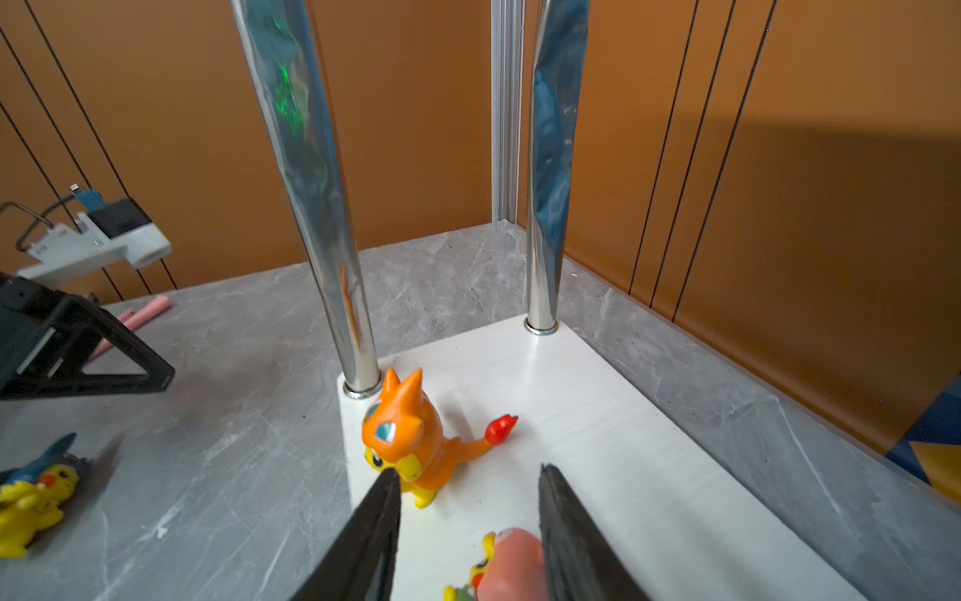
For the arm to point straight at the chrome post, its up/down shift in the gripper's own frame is 5.5 centimetres up.
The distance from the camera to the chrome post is 17.9 centimetres.
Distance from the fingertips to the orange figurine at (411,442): 6.6 centimetres.
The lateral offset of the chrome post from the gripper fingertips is 8.3 centimetres left.
